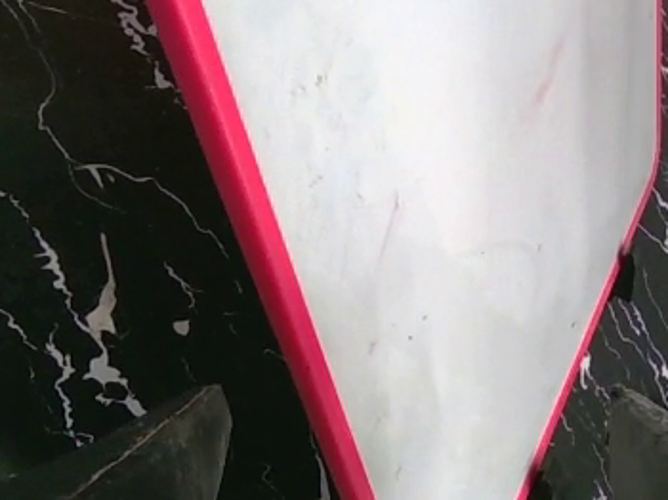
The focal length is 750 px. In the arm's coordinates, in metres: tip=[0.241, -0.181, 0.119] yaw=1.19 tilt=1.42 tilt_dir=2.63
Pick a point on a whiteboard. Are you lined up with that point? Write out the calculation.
Whiteboard: pixel (409, 37)
Spot straight below the gripper: (354, 433)
Offset right in the image ≈ -0.016 m, ignoring height (the point only appears right of the landing spot because of the viewpoint)
Offset up in the image ≈ 0.079 m
Image right, in the arm's axes = (cos(yaw), sin(yaw)) = (cos(1.19), sin(1.19)) = (0.372, 0.928)
Image up, in the arm's axes = (-sin(yaw), cos(yaw)) = (-0.928, 0.372)
Move = offset right × image right + offset up × image up = -0.016 × (0.372, 0.928) + 0.079 × (-0.928, 0.372) = (-0.079, 0.015) m
Goal = tip + move = (0.241, -0.181) + (-0.079, 0.015) = (0.162, -0.166) m
Length of the move = √((-0.079)² + 0.015²) = 0.080 m
Lined up (within 0.02 m)? 0.080 ≥ 0.02, so no
